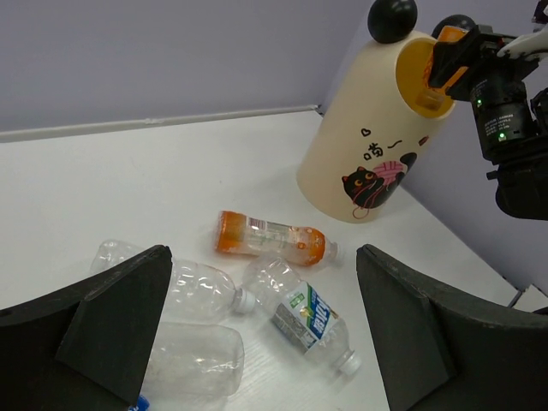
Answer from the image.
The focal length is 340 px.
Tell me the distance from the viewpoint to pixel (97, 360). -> Around 8.8 cm.
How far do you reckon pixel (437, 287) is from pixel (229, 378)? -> Around 35.8 cm.
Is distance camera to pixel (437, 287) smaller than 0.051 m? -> No.
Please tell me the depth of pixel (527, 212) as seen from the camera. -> Around 38.5 cm.
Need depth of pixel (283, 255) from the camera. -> Around 53.1 cm.
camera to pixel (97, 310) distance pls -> Around 8.8 cm.
